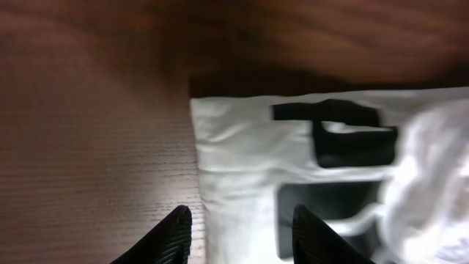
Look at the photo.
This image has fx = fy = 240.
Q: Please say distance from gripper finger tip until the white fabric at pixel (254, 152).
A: 2.4 inches.
